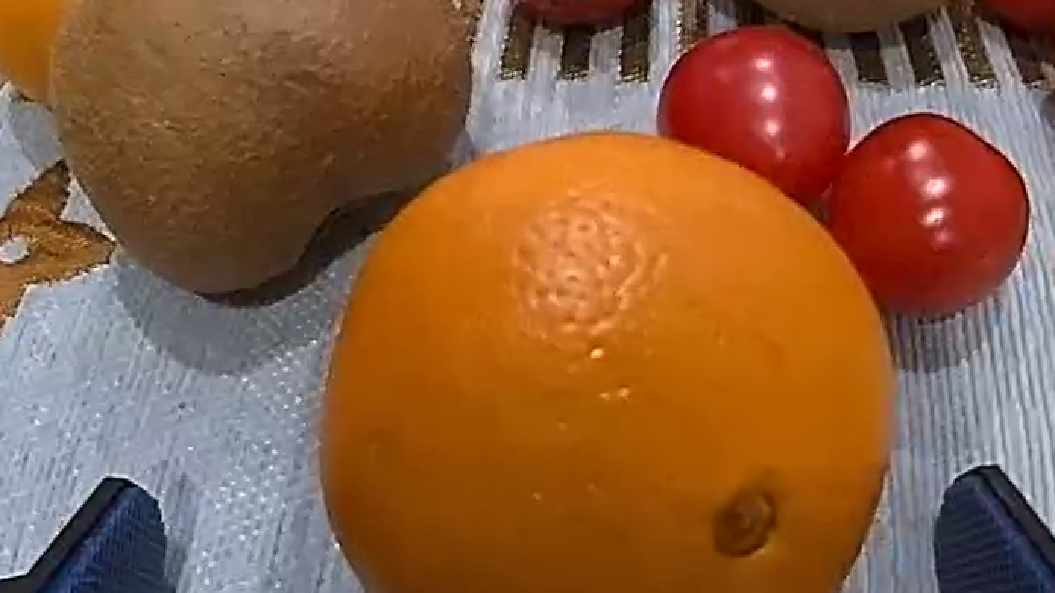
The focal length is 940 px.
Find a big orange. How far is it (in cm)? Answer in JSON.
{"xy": [612, 385], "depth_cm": 7.3}
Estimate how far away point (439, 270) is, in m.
0.081
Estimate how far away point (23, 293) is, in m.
0.147
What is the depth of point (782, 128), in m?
0.124
